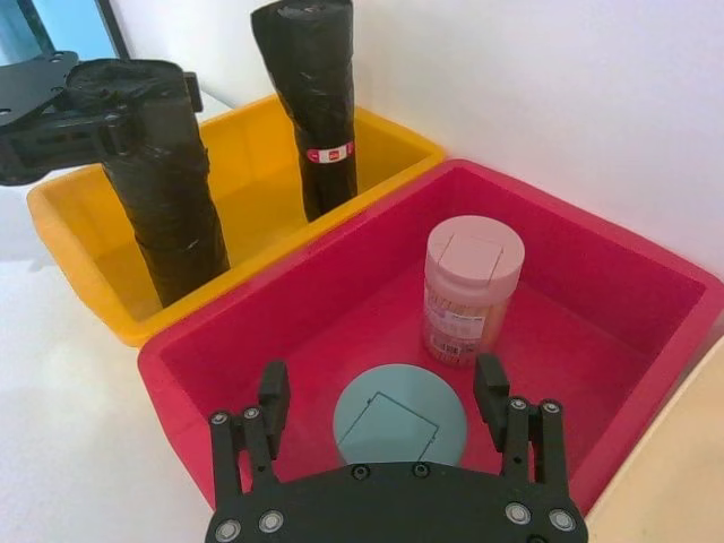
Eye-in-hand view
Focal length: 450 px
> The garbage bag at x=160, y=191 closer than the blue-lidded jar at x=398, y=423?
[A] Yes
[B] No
B
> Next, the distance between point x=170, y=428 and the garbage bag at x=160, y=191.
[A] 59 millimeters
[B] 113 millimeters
B
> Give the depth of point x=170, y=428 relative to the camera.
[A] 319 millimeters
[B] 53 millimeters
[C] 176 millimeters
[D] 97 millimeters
C
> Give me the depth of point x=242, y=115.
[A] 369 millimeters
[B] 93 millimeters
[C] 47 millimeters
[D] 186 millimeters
A
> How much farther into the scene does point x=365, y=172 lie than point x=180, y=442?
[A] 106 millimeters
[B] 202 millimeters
B
